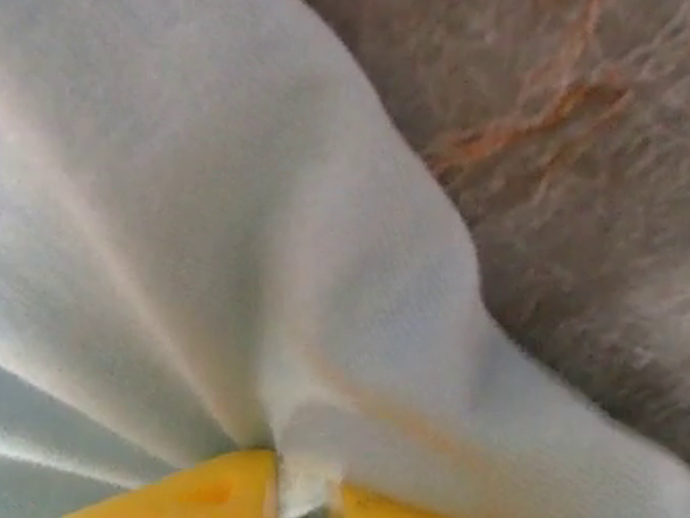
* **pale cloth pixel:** 3,104
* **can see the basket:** No.
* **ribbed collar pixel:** Not in the image.
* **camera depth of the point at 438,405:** 7.1 cm.
